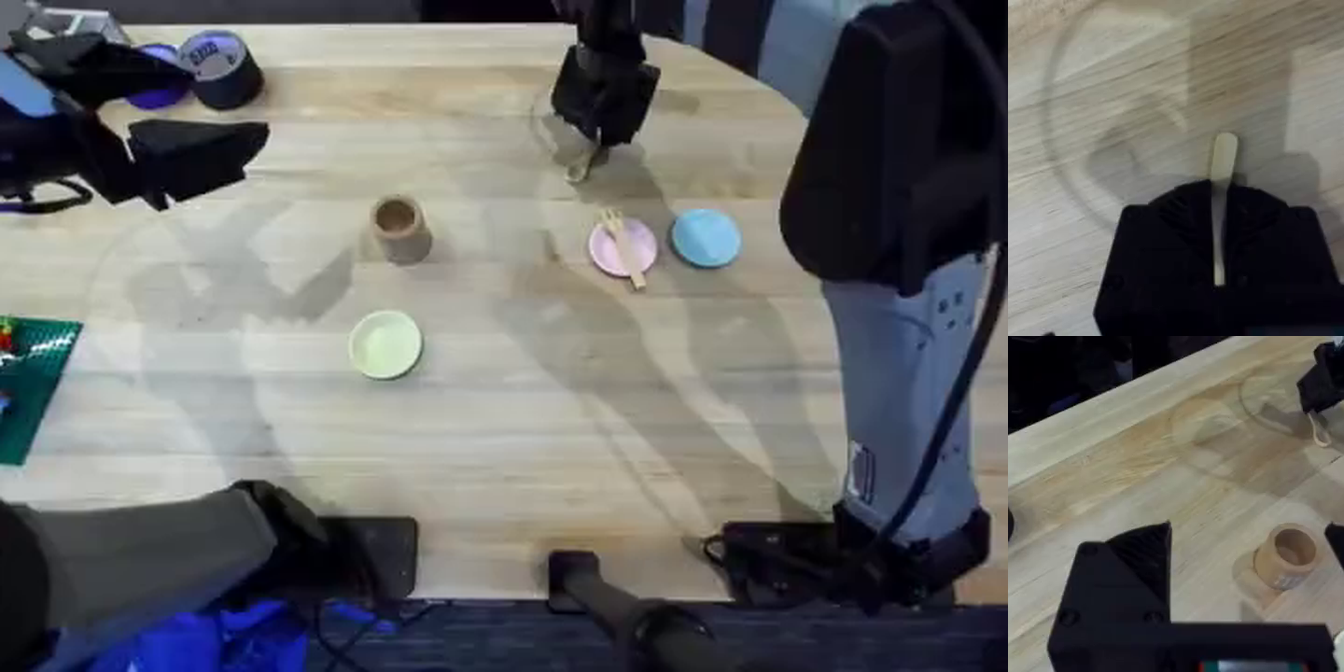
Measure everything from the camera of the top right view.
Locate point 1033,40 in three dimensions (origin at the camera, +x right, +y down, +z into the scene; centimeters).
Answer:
(-7.9, -7.1, 19.9)

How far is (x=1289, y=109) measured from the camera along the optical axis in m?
0.191

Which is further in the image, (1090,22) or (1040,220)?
(1040,220)

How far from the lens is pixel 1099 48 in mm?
196

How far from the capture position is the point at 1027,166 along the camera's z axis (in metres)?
0.219

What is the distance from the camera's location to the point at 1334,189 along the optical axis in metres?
0.200

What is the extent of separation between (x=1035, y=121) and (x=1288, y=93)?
0.149 meters

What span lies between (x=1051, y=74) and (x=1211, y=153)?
4.02 inches

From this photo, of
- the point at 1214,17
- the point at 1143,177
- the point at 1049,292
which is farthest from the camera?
the point at 1049,292

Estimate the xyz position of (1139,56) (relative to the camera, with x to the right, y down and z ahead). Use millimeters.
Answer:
(-20, -63, 195)

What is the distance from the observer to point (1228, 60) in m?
0.189

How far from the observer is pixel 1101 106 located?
0.670 feet

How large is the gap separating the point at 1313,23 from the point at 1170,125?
9.8cm

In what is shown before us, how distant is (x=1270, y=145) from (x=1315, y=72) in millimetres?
48

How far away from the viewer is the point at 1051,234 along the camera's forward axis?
0.229 m

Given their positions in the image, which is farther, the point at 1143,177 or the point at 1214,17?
the point at 1143,177

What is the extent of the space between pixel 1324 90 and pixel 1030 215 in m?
0.195

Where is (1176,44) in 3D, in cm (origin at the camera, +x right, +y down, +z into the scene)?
(0.1, -6.9, 19.0)

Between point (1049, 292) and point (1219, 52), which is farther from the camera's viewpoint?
point (1049, 292)

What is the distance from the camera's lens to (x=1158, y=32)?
190 millimetres

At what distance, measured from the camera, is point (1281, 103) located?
0.628 ft

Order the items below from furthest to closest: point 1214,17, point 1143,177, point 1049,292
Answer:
point 1049,292
point 1143,177
point 1214,17

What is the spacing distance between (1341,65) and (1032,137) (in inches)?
7.26
